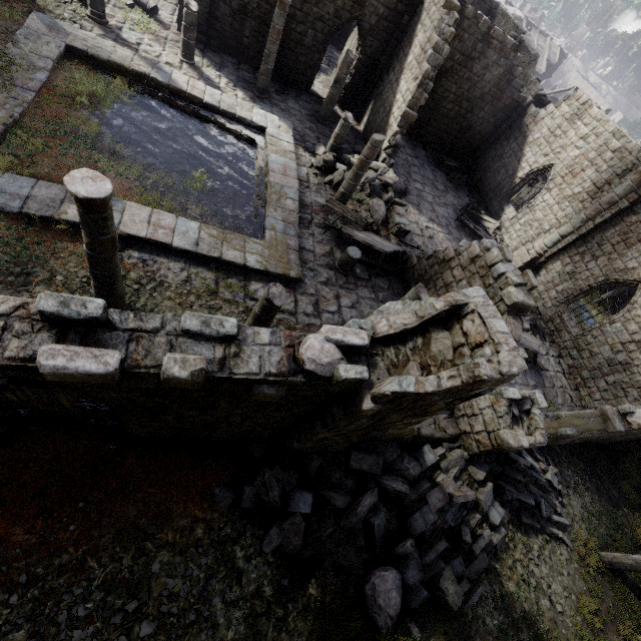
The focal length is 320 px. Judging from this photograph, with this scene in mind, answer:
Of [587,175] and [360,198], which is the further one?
[587,175]

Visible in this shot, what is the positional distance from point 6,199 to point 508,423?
13646mm

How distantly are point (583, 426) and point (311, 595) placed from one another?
10.1 metres

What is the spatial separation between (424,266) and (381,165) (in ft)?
22.6

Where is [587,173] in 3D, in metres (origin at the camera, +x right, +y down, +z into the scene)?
(13.68, -7.52, 16.42)

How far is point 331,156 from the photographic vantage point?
14500 mm

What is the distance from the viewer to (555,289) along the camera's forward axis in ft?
55.7

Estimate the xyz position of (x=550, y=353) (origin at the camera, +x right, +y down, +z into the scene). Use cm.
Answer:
(1133, 161, 1580)

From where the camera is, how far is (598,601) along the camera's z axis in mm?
9281

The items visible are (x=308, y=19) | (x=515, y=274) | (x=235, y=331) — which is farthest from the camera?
(x=308, y=19)

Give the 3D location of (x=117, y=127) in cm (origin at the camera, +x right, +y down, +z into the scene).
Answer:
(-708, -673, 1119)

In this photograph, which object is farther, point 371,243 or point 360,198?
point 360,198

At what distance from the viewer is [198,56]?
51.0ft

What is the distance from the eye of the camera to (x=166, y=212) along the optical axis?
31.4 feet

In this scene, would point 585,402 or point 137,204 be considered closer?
point 137,204

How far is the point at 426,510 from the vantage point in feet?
26.0

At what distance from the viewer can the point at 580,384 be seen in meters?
15.3

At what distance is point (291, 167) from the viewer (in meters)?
13.5

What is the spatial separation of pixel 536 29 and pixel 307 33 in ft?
168

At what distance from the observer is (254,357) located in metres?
3.88

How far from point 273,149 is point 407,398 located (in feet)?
42.9

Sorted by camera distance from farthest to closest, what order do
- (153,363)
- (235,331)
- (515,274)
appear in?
(515,274), (235,331), (153,363)

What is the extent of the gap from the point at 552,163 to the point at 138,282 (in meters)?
21.8
